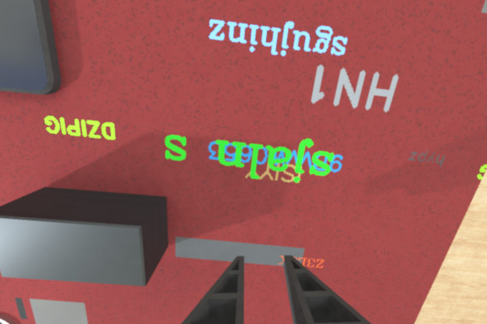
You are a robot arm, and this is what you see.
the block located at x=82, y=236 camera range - 0.116 m.
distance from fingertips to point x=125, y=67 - 0.139 m.
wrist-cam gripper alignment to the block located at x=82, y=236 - 0.098 m to the left, then 0.020 m up.
